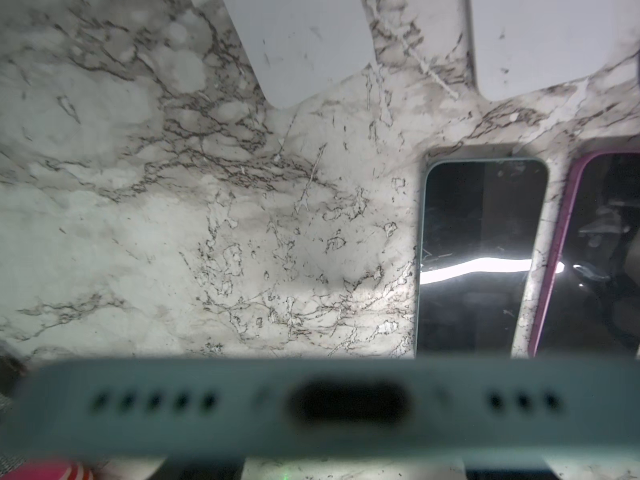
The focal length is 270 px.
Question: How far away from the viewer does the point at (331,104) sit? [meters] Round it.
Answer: 0.16

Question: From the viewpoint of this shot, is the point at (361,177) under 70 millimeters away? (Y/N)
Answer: N

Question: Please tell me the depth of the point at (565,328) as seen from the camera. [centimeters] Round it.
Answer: 17

